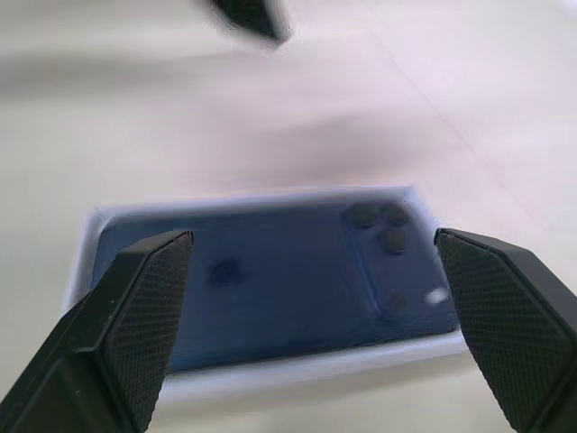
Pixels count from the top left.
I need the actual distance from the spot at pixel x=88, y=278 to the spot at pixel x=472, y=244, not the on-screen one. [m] ~0.165 m
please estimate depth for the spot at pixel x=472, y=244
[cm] ~8.5 cm
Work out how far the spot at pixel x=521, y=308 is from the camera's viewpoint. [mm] ~66 mm
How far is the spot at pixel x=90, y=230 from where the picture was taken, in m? ~0.192 m
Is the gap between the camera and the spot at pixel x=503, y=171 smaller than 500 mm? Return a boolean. true
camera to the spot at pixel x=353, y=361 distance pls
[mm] ~150 mm
